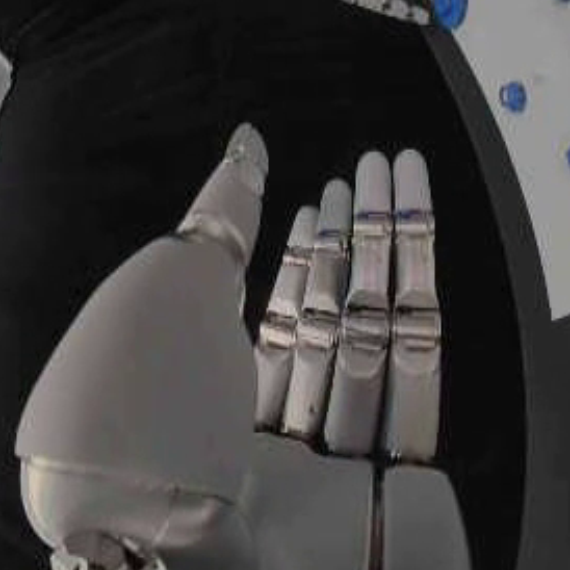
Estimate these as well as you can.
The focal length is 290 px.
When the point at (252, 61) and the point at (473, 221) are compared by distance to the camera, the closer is the point at (473, 221).
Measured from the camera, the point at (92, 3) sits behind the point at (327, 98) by 6.3 inches.
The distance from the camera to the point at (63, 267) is 24.8 inches.
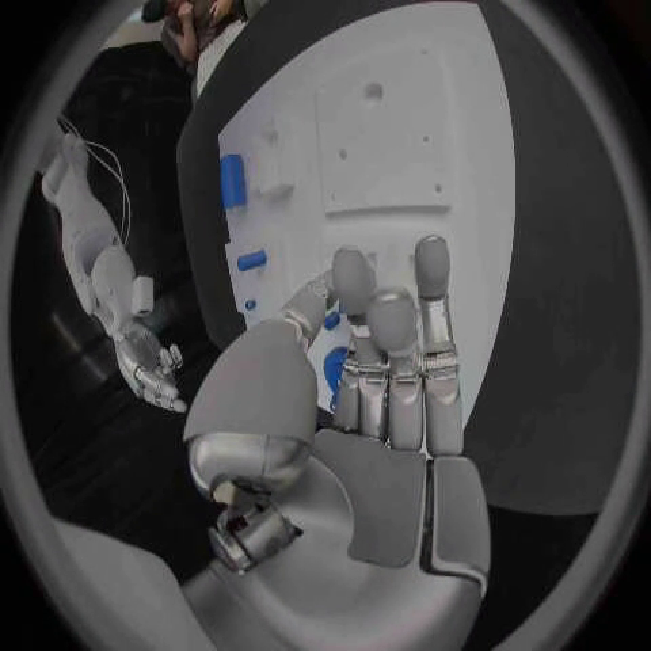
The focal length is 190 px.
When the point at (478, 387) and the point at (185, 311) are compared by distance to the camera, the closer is the point at (478, 387).
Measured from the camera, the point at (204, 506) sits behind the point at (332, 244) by 10.2 inches.
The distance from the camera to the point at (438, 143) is 3.5 inches.
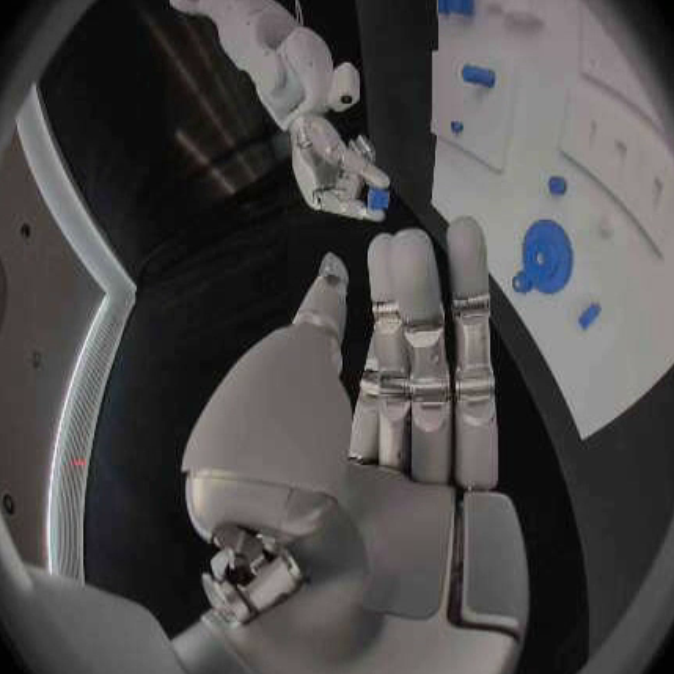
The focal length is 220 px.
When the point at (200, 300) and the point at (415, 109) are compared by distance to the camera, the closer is the point at (415, 109).
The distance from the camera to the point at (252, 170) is 42.5 inches.
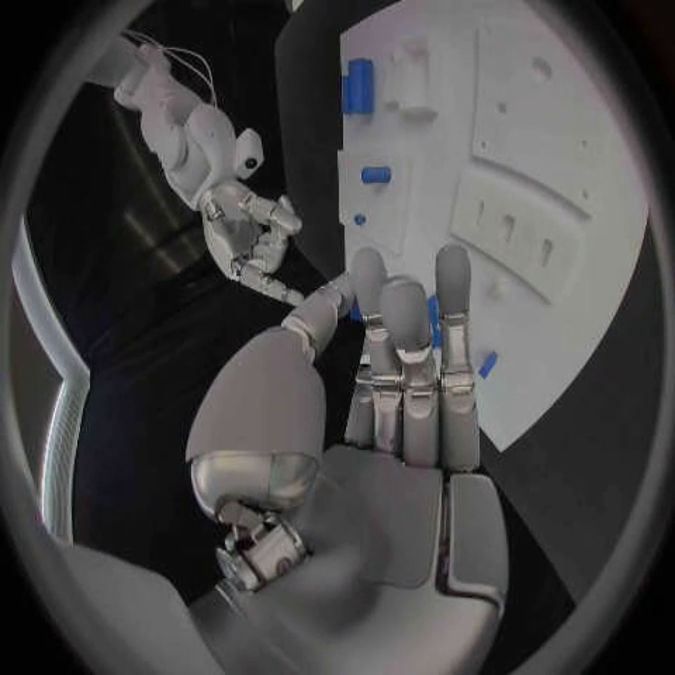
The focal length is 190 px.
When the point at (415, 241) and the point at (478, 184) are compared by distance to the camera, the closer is the point at (478, 184).
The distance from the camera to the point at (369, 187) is 9.1 inches.
